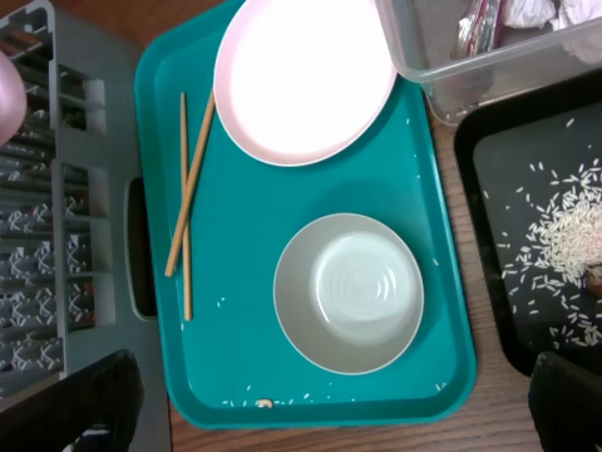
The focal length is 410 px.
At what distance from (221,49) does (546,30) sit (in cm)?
28.3

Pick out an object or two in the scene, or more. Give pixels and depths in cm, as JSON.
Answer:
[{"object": "black tray", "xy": [488, 188], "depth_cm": 30.0}]

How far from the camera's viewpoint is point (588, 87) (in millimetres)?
254

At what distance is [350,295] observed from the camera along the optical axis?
1.127 feet

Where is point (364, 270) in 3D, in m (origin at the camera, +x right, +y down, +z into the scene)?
(0.054, 0.037, 0.340)

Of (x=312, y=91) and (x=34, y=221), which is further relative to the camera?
(x=34, y=221)

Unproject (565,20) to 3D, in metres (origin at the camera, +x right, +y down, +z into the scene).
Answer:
(0.188, -0.146, 0.273)

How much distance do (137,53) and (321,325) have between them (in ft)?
1.236

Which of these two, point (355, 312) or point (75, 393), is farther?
point (355, 312)

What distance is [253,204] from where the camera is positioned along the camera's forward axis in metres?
0.399

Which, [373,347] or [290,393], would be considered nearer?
[373,347]

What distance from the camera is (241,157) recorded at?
409mm

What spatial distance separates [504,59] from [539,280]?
0.522 ft

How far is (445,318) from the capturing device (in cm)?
31.0

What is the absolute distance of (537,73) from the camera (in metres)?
0.233

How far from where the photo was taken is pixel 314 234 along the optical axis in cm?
32.9

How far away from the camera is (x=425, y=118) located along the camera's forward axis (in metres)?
0.316

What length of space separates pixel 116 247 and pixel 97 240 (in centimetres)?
1.9
